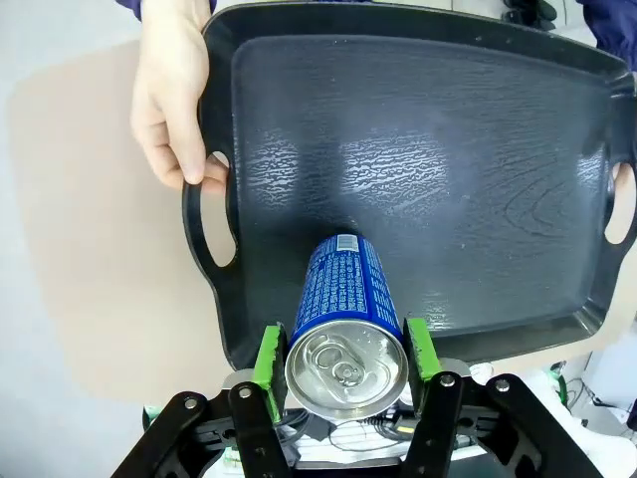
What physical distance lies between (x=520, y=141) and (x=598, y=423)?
3.117 metres

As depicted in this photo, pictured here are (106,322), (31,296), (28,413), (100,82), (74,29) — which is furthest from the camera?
(28,413)

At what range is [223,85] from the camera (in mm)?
238

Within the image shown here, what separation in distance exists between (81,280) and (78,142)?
0.703 ft

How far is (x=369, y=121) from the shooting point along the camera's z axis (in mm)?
263

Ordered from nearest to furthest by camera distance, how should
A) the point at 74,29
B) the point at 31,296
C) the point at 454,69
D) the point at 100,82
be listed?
the point at 454,69
the point at 100,82
the point at 74,29
the point at 31,296

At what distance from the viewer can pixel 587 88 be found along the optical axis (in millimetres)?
252

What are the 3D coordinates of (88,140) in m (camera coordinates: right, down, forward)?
(-0.321, -0.143, 0.419)

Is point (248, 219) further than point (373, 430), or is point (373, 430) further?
point (373, 430)

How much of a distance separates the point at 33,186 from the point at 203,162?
43.5 cm

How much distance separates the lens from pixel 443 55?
0.245 metres

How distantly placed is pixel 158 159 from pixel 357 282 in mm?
155

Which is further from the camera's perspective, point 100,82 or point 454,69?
point 100,82

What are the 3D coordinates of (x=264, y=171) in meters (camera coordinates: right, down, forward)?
(-0.041, -0.055, 0.271)

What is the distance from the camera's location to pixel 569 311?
1.086 ft

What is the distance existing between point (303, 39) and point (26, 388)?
2.518m

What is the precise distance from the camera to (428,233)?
0.966 ft

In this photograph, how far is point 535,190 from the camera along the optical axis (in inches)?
11.24

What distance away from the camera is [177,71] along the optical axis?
180 millimetres

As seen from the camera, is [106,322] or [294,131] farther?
[106,322]

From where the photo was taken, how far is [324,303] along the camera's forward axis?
0.492ft

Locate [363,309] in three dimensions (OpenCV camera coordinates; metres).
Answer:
(0.018, 0.026, 0.142)

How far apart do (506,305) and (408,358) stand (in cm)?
24.6
